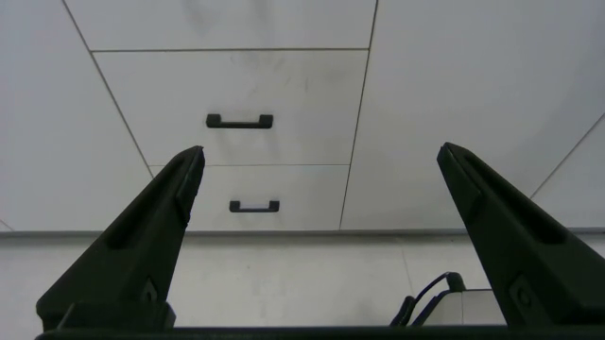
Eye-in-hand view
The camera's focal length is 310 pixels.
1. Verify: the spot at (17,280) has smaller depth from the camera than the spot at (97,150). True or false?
False.
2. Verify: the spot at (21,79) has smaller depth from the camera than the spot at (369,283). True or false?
True.
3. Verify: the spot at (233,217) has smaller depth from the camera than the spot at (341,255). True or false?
True.
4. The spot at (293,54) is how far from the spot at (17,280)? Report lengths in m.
0.852
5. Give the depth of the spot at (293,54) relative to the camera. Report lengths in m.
0.418
